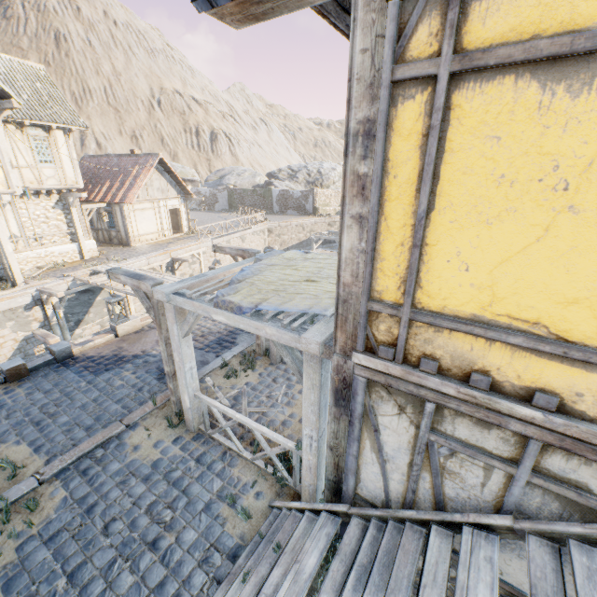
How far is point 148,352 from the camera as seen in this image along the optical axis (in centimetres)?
859

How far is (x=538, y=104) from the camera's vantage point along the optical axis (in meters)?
1.78

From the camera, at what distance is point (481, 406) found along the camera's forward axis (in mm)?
2467

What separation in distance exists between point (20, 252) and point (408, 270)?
19800mm

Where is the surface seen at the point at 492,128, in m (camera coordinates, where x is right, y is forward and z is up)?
(1.25, 1.93, 1.10)

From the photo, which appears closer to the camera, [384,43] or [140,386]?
[384,43]

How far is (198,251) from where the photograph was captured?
21.8m

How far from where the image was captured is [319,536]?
358 cm

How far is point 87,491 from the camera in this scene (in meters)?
4.82

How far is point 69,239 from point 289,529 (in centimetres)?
1973

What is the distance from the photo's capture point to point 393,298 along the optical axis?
2.66m

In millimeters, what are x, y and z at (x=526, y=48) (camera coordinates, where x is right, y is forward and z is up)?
(1305, 1708, 1433)

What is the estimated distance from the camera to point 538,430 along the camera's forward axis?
228 cm

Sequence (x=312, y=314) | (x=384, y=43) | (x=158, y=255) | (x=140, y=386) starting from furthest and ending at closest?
(x=158, y=255), (x=140, y=386), (x=312, y=314), (x=384, y=43)

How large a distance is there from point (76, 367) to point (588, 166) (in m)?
10.1

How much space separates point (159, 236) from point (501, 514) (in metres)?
24.7

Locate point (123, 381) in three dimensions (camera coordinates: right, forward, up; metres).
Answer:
(-4.31, 7.36, -2.06)

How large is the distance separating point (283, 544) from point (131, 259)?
17.3 metres

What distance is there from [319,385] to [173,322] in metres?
2.82

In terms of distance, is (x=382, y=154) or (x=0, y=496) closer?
(x=382, y=154)

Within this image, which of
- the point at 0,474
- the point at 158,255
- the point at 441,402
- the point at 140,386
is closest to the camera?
the point at 441,402

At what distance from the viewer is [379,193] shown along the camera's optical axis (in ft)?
7.93

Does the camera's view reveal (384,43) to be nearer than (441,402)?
Yes
